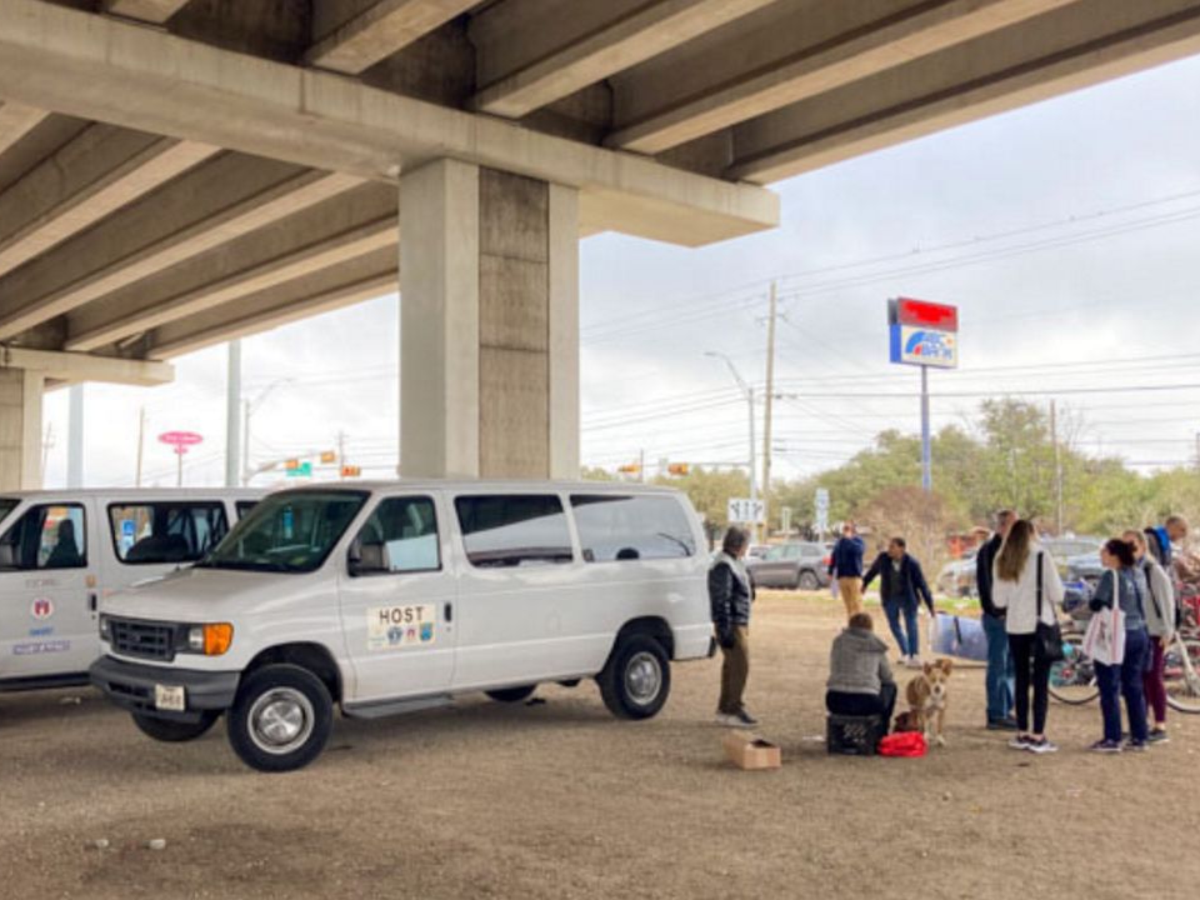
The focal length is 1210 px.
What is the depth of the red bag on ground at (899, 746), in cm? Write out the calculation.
Edges: (877, 746), (928, 746)
Physical size ≈ 39.2 cm
Size in the image = 928 − 877 = 51 px
Depth = focal length × physical size / size in the image = 1210 × 39.2 / 51 = 930.0 cm
